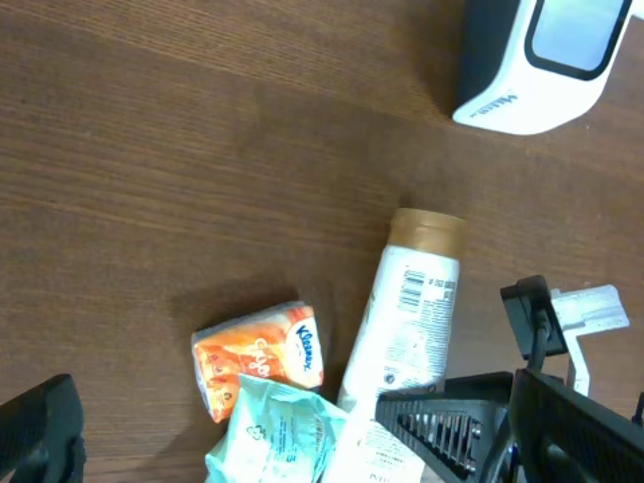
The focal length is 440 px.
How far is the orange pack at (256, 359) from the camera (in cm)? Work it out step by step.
True span: about 7.5 cm
Edge pixels: (198, 380), (317, 338)
Span in pixels = sqrt((317 - 198)^2 + (380 - 338)^2) = 126 px
Depth = focal length * true span / span in pixels = 440 * 7.5 / 126 = 26.2 cm
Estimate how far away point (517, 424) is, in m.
0.093
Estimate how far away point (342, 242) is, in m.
0.305
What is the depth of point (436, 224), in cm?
28.2
